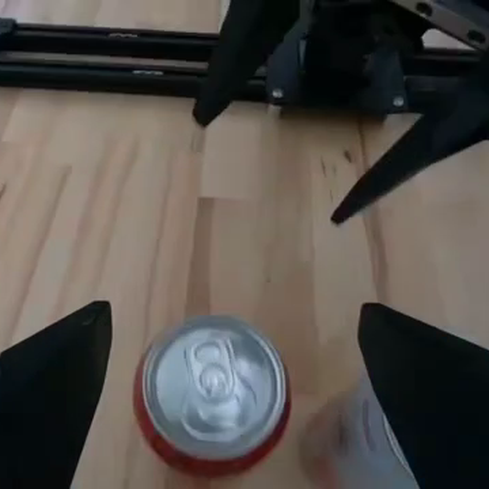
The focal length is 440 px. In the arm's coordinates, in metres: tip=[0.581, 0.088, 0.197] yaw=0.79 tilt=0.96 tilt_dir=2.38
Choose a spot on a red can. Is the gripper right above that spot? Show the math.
Red can: pixel (211, 382)
Where the gripper would land: (233, 404)
Gap right in the image ≈ -0.008 m
Gap up in the image ≈ 0.008 m
Image right, in the arm's axes = (cos(yaw), sin(yaw)) = (cos(0.79), sin(0.79)) = (0.704, 0.710)
Image up, in the arm's axes = (-sin(yaw), cos(yaw)) = (-0.710, 0.704)
Move = gap right × image right + gap up × image up = -0.008 × (0.704, 0.710) + 0.008 × (-0.710, 0.704) = (-0.011, 0.000) m
Target = tip + move = (0.581, 0.088) + (-0.011, 0.000) = (0.570, 0.088) m
Length of the move = √((-0.011)² + 0.000²) = 0.011 m
Lined up (within 0.02 m)? 0.011 < 0.02, so yes
